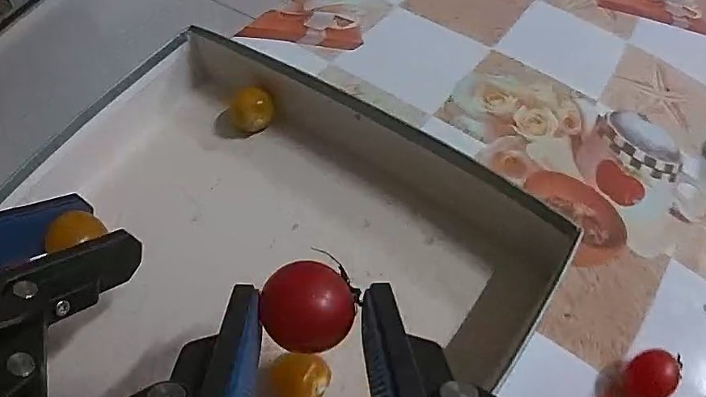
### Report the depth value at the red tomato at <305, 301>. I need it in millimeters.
111 mm.

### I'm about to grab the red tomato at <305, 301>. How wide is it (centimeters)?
2.2 cm.

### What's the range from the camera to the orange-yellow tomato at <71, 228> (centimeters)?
14.9 cm.

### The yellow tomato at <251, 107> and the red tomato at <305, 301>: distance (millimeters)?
134 mm.

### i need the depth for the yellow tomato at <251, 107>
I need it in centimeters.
22.7 cm.

